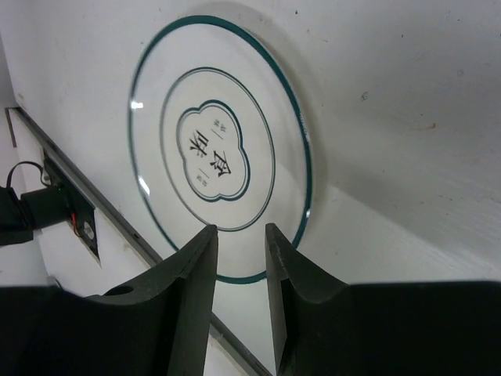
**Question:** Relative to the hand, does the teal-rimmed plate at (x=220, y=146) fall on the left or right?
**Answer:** left

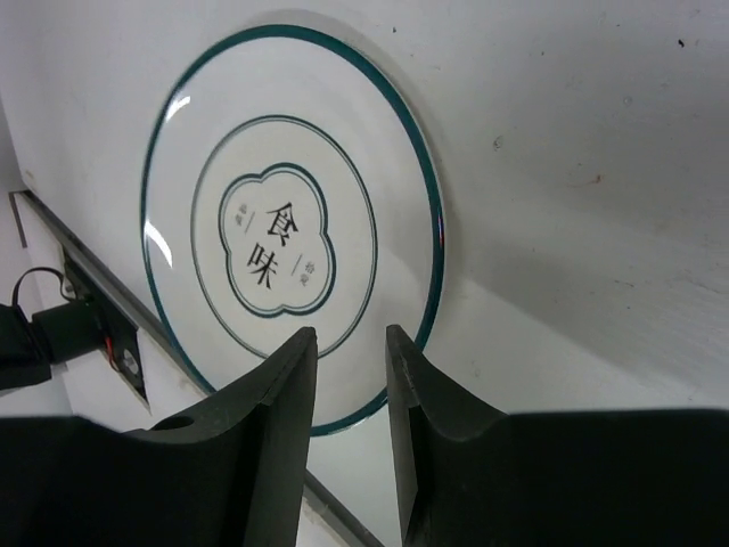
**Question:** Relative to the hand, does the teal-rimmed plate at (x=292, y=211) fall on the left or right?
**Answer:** left

